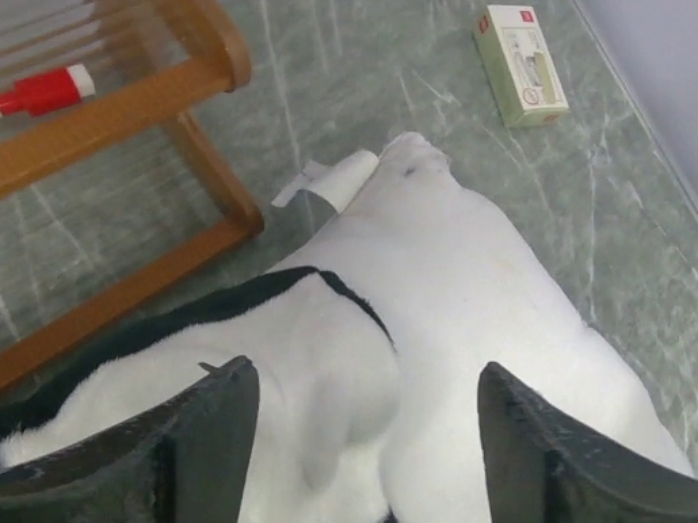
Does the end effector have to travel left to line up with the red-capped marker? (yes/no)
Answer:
yes
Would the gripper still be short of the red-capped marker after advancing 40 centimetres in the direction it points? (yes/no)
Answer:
no
